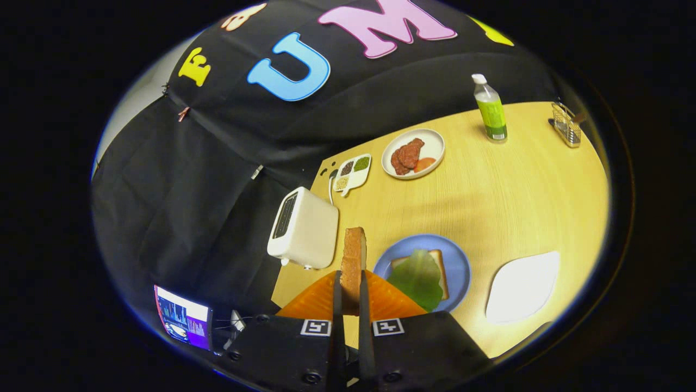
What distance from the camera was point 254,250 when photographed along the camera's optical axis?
0.93 meters

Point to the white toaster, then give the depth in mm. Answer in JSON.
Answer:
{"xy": [303, 228], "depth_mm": 437}

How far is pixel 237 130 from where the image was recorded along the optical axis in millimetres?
767

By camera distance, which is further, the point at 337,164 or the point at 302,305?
the point at 337,164

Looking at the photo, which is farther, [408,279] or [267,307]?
[267,307]

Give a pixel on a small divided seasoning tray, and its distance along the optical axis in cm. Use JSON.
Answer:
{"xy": [352, 173], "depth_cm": 63.4}

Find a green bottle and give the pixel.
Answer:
(491,109)

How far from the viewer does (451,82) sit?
1.270ft

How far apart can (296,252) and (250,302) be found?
0.85 meters

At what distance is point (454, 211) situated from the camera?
0.34 m

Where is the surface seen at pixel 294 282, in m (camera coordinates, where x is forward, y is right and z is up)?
(0.542, -0.203, -0.319)

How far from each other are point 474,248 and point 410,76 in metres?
0.59

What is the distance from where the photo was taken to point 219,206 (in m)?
0.84

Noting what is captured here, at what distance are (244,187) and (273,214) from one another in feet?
0.91

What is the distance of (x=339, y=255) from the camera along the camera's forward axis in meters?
0.49

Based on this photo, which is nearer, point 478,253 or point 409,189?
point 478,253

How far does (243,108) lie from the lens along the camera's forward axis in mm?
611

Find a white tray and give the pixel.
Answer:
[523, 286]

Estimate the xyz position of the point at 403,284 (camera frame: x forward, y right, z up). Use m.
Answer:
(0.306, 0.100, -0.182)

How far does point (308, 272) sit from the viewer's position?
1.724ft

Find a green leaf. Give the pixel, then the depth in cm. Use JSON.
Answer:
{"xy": [417, 279], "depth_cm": 29.4}

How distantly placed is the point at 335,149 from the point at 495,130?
2.334ft

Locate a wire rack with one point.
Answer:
(566, 125)
